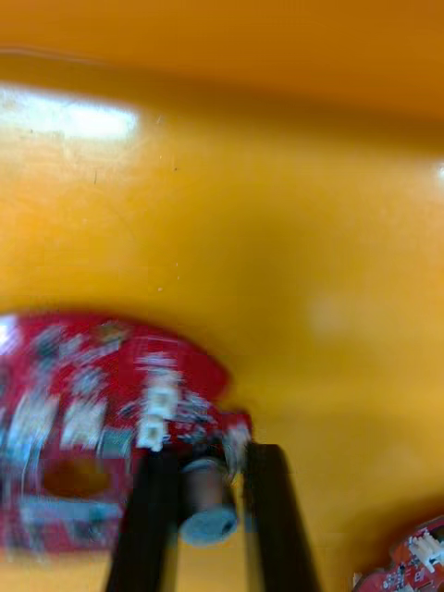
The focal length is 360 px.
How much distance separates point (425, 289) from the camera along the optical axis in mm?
104

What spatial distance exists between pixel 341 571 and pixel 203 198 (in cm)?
15.4

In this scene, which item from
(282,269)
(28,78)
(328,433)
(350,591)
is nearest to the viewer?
(28,78)

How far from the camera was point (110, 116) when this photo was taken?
0.080m

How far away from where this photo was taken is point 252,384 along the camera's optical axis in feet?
0.354

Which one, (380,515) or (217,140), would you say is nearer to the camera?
(217,140)

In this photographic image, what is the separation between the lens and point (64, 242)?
8.8cm

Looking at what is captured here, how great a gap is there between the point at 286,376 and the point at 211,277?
0.039m

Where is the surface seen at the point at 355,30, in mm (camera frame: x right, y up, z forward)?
(32, 57, 80)

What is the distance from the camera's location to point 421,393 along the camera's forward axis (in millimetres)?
117

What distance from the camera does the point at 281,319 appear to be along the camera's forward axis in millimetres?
102

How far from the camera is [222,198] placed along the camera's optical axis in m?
0.089

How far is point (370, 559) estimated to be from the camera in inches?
5.54

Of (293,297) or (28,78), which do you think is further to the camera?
(293,297)

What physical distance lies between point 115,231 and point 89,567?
0.118 metres

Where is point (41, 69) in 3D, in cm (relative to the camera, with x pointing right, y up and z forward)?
(-3.6, 4.6, 7.5)

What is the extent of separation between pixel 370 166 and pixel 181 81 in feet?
0.164
